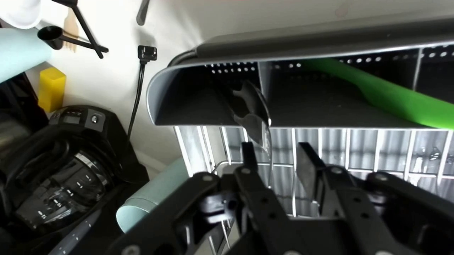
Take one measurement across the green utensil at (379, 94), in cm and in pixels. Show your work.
Real span ≈ 1.9 cm
Endpoints: (375, 106), (385, 80)
Apparent span = sqrt((385 - 375)^2 + (106 - 80)^2) = 28 px
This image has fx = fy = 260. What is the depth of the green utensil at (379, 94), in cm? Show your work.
Distance = focal length * real span / apparent span = 260 * 1.9 / 28 = 17.6 cm
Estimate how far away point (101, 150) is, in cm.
45.6
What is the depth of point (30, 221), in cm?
37.0
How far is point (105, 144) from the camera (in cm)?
45.5
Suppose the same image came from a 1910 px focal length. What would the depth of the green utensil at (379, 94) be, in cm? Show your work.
Distance = focal length * real span / apparent span = 1910 * 1.9 / 28 = 129.6 cm
